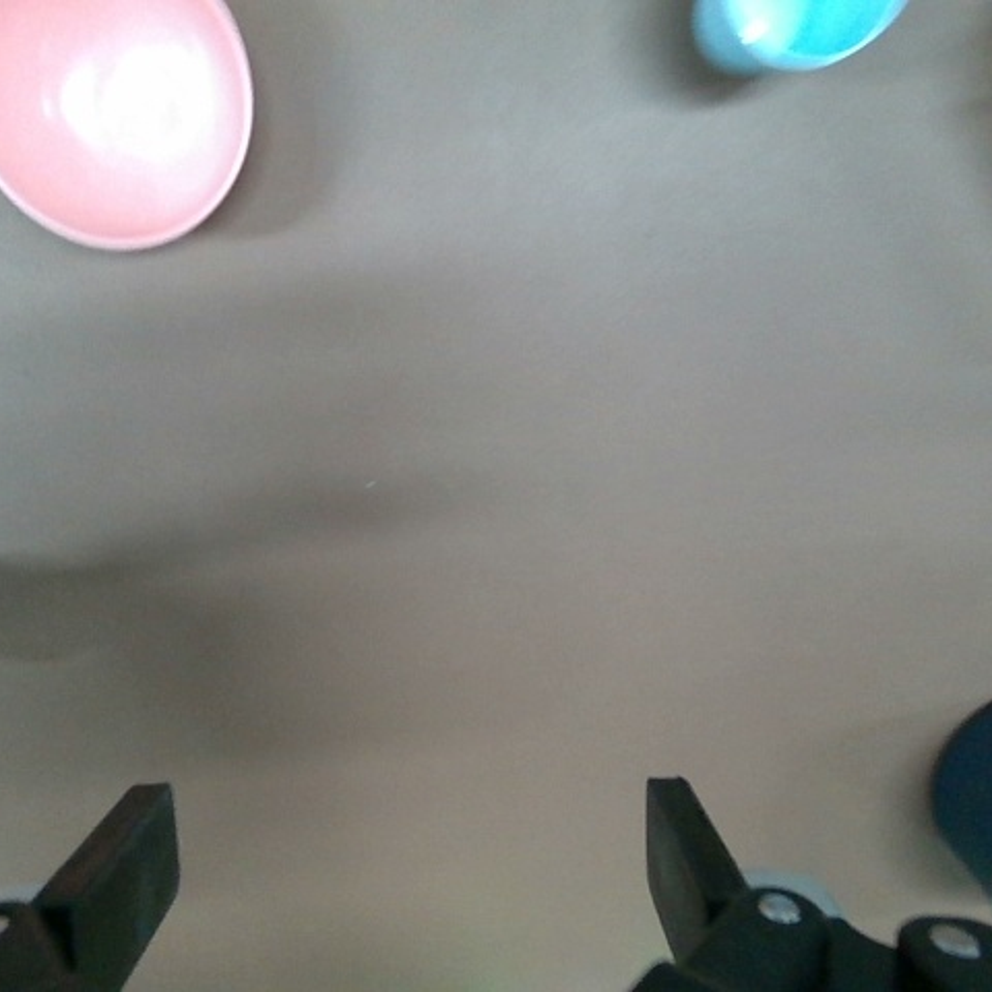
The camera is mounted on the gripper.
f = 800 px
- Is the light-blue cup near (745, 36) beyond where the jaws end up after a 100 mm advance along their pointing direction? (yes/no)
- Yes.
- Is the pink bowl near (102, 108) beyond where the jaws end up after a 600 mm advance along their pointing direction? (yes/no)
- No.
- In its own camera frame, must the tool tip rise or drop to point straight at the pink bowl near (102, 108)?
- Up.
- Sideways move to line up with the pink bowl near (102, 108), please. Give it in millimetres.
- 170 mm to the left.
